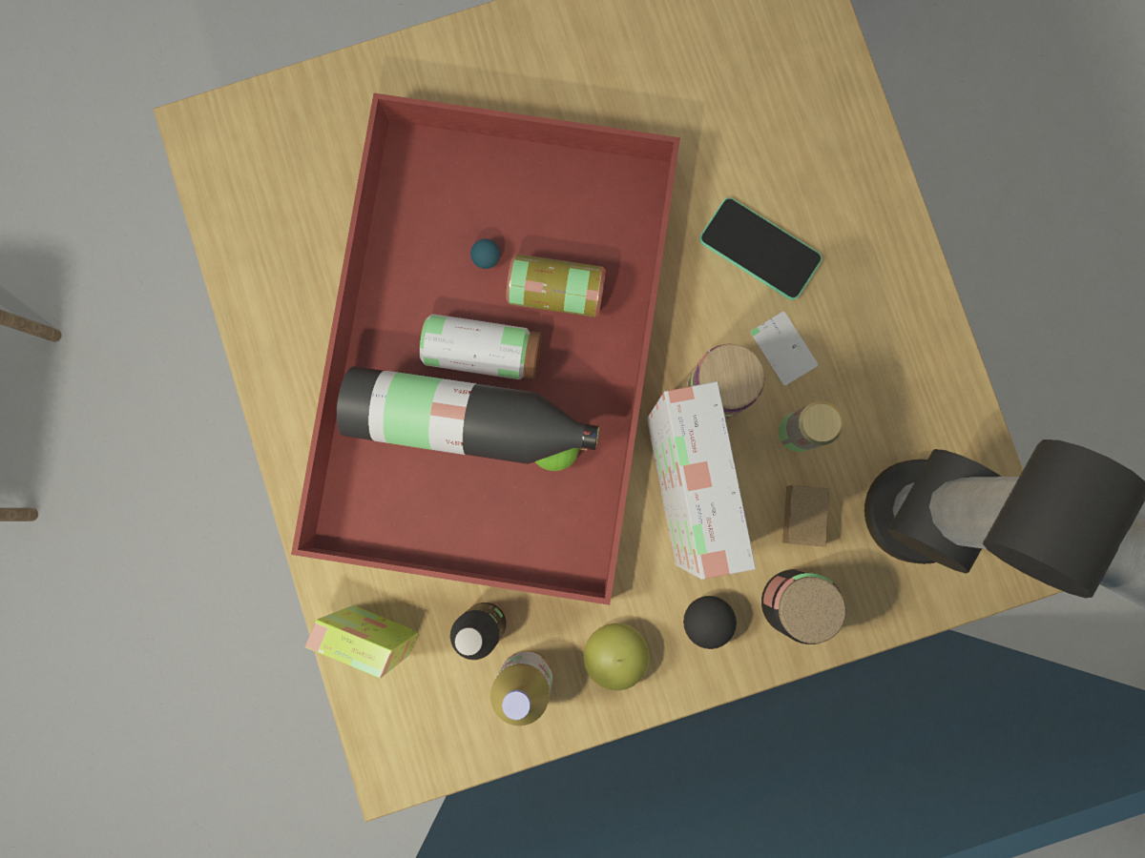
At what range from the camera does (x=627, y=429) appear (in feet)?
4.299

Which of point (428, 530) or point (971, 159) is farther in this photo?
point (971, 159)

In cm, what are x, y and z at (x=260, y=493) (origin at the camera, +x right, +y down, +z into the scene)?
(-65.0, 13.4, 206.8)

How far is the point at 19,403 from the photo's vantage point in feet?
6.857

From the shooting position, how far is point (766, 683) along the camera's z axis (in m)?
1.282

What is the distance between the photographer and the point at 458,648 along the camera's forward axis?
111.3cm

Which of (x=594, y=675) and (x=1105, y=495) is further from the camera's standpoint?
(x=594, y=675)

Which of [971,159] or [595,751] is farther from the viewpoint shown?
[971,159]

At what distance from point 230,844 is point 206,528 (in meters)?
0.640

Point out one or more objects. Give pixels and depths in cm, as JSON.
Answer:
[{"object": "bottle", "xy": [478, 631], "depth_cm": 112.0}, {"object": "box", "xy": [699, 482], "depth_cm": 101.3}]

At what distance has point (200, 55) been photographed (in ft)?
7.061

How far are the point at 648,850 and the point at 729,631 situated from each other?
281 millimetres

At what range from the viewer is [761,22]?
1.360 metres

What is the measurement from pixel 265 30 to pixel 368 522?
136.5 cm

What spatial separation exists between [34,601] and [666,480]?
152.6 centimetres

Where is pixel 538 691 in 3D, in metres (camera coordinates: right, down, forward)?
(-0.039, 0.300, 1.132)

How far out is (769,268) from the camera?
1.322 meters

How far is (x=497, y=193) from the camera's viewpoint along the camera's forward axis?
1340mm
